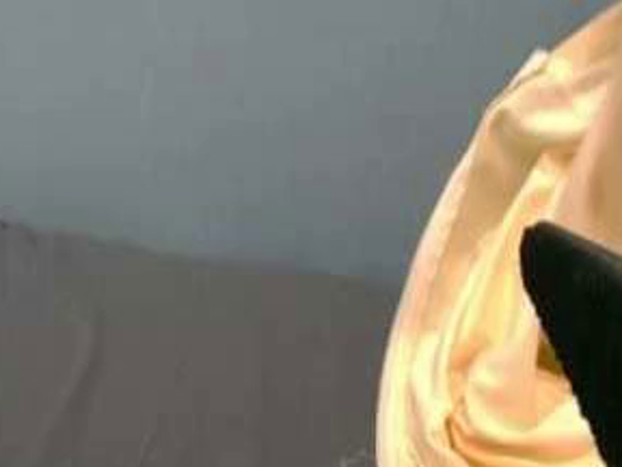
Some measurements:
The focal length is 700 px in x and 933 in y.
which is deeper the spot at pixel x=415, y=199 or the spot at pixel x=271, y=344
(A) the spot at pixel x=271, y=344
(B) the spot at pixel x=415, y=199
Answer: (B)
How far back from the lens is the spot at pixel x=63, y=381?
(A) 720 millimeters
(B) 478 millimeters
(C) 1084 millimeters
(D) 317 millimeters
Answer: (B)
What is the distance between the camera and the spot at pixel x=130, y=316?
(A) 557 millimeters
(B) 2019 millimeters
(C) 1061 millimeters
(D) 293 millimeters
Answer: (A)
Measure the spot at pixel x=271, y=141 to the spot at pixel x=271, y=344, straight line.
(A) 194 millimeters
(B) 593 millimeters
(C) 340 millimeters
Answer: (A)
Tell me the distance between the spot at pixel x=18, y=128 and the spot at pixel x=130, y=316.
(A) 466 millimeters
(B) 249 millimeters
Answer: (B)
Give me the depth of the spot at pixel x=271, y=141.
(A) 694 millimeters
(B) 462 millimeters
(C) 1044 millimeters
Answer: (A)
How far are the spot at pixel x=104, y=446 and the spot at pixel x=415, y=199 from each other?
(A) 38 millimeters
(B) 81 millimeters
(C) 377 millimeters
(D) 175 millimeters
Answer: (C)
